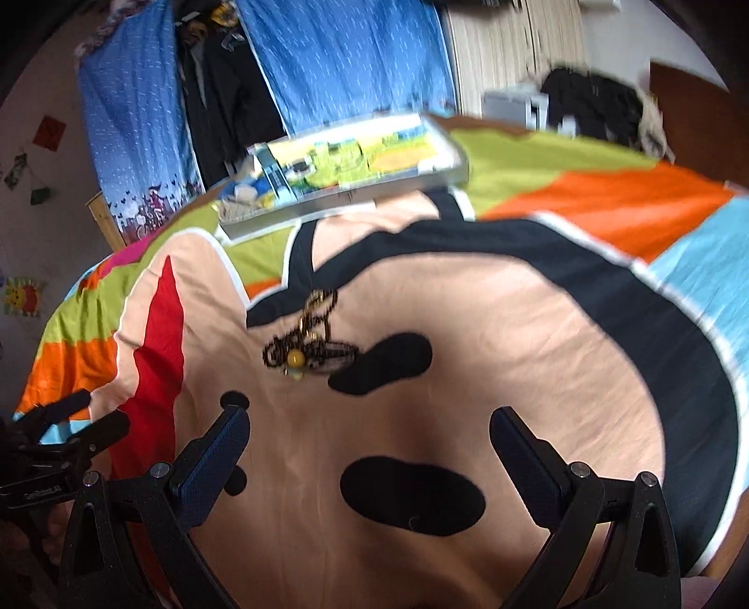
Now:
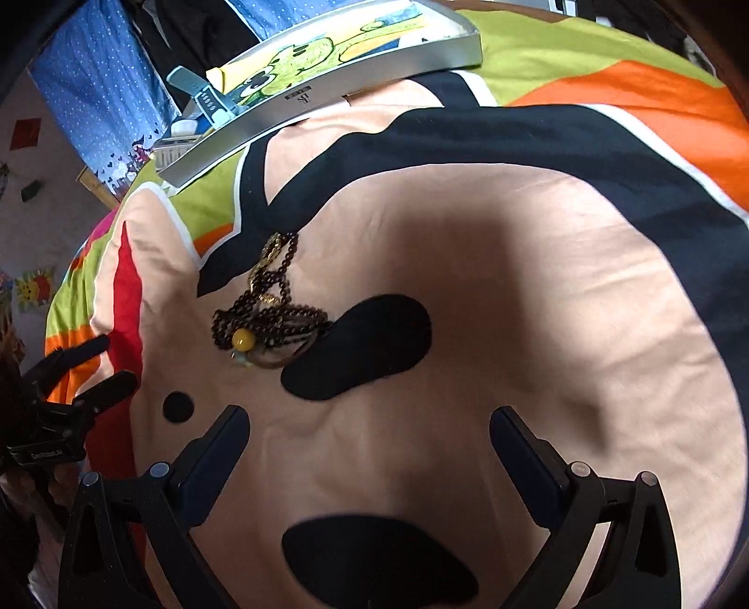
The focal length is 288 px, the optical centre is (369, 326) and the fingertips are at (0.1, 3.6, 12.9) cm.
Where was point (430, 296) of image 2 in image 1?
[431, 333]
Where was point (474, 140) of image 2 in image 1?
[460, 239]
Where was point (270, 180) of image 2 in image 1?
[317, 253]
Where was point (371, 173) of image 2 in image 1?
[392, 255]
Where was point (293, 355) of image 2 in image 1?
[337, 370]
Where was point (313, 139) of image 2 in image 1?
[352, 230]
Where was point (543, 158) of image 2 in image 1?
[501, 249]
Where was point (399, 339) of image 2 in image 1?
[411, 360]
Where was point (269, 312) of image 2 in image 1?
[315, 343]
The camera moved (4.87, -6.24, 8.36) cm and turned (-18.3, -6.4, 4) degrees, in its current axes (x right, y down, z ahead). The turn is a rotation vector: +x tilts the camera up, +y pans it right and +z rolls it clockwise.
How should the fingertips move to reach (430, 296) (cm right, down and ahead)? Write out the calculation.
Same point in image 1: (431, 333)
Lens distortion: small
Without the rotation = (431, 333) rotated by (18.3, 6.4, -4) degrees = (467, 231)
Disparity in y = 231 − 296 = -65 px
Pixels from centre = 231 − 326 = -95 px
Depth = (focal length × move down − pixels from centre × move ahead) / disparity = (288 × (-6.24) − (-95) × 8.36) / (-65) = (-1797.12 − (-794.2)) / (-65) = -1002.92 / (-65) = 15.4 cm
Right of the camera = (x − centre x) × depth / focal length = (430 − 369) × 15.4 / 288 = 3.3 cm
Down from the camera = (y − centre y) × depth / focal length = (296 − 326) × 15.4 / 288 = -1.6 cm
From the fingertips = (right, down, depth) − fingertips = (3.3, -1.6, 15.4) − (0.1, 3.6, 12.9) = (3.2, -5.2, 2.5) cm
Would closing now pinch that exact spot? no
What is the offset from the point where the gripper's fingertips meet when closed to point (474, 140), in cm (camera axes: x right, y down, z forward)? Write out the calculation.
Same point in image 1: (460, 239)
Lens distortion: too large to triangulate
Depth by eye ≈ 15.5 cm
Right of the camera ≈ 7.0 cm
Down from the camera ≈ -12.5 cm
From the fingertips = (right, down, depth) − fingertips = (7.0, -12.5, 15.5) − (0.1, 3.6, 12.9) = (6.9, -16.1, 2.6) cm
Would closing now pinch that exact spot? no
